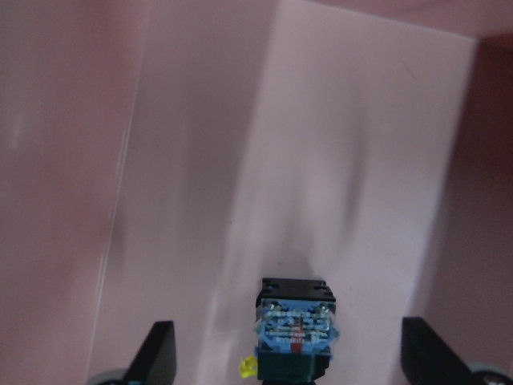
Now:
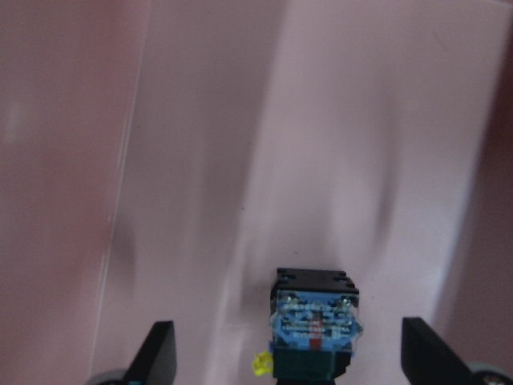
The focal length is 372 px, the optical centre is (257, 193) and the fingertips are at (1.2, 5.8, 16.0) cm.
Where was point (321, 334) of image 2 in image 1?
[302, 339]
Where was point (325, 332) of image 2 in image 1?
[305, 337]
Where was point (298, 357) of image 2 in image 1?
[281, 360]
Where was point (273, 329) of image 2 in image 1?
[258, 334]
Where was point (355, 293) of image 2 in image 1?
[333, 301]
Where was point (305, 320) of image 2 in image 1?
[287, 326]
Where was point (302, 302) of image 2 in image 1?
[284, 309]
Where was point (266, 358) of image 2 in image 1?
[251, 361]
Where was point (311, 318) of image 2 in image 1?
[292, 324]
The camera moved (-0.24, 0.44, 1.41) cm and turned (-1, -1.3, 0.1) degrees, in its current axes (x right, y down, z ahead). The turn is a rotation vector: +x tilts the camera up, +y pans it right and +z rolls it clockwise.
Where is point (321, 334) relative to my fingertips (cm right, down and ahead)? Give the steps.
Match in image 1: (302, 339)
Lens distortion: small, but the shift is too small to rely on once the turn is undone
Estimated depth ≈ 14.7 cm
Right of the camera = (x - centre x) · depth / focal length = (321 - 257) · 14.7 / 372 = 2.5 cm
Down from the camera = (y - centre y) · depth / focal length = (334 - 193) · 14.7 / 372 = 5.6 cm
From the fingertips = (right, down, depth) - fingertips = (2.5, 5.6, 14.7) - (1.2, 5.8, 16.0) = (1.3, -0.2, -1.3) cm
Between the fingers? yes
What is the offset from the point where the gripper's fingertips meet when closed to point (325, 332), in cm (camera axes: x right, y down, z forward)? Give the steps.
Match in image 1: (305, 337)
Lens distortion: small
With the camera's turn undone = (305, 337) rotated by (1, 1.3, -0.1) degrees = (314, 330)
Parallax in x = 314 - 325 = -11 px
Pixels from centre = 314 - 257 = 57 px
Depth = (focal length · move right - pixels from centre · move ahead) / parallax = (372 · (-0.24) - 57 · 1.41) / (-11) = (-89.28 - 80.37) / (-11) = -169.65 / (-11) = 15.4 cm
Right of the camera = (x - centre x) · depth / focal length = (325 - 257) · 15.4 / 372 = 2.8 cm
Down from the camera = (y - centre y) · depth / focal length = (332 - 193) · 15.4 / 372 = 5.8 cm
From the fingertips = (right, down, depth) - fingertips = (2.8, 5.8, 15.4) - (1.2, 5.8, 16.0) = (1.6, 0.0, -0.6) cm
Between the fingers? yes
